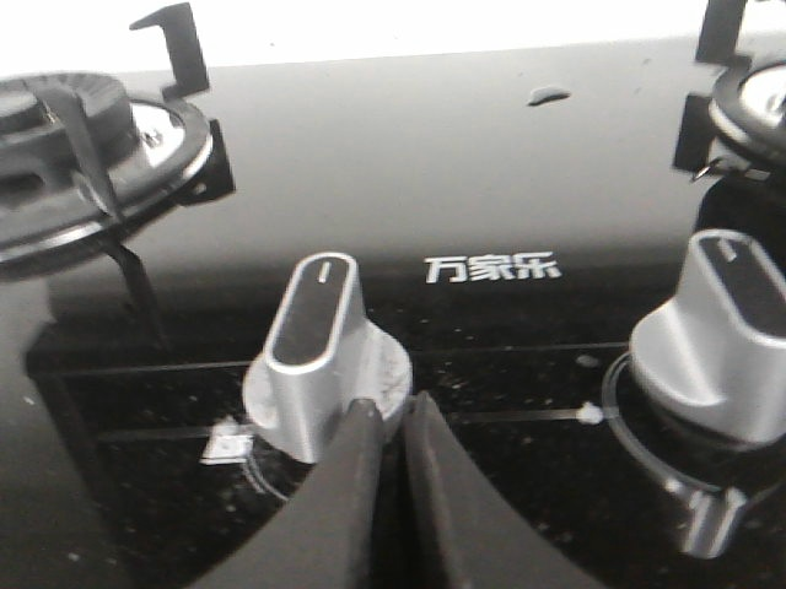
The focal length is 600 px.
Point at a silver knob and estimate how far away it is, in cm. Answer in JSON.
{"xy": [326, 356], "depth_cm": 12.6}
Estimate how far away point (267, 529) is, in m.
0.071
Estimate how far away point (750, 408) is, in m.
0.129
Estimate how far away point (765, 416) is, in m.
0.129
